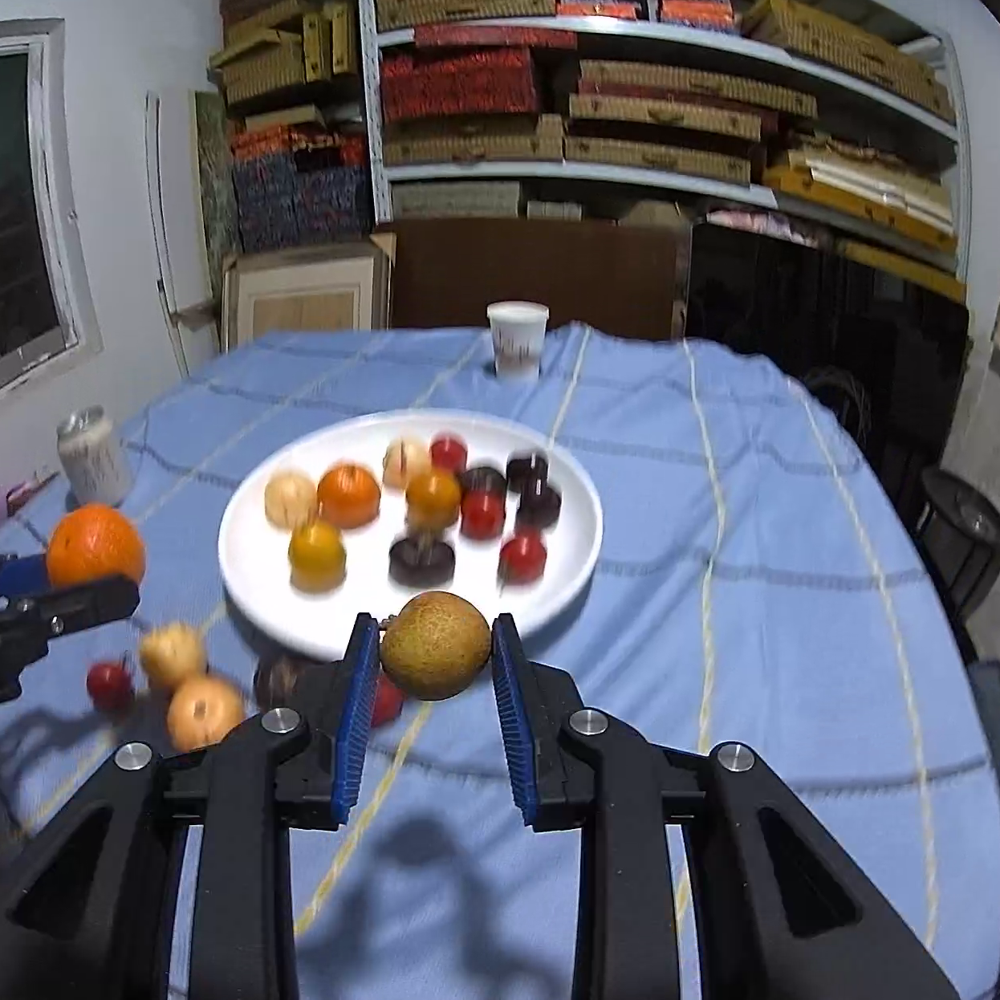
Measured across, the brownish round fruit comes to 2.8 centimetres.
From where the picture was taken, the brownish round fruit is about 11.6 centimetres away.
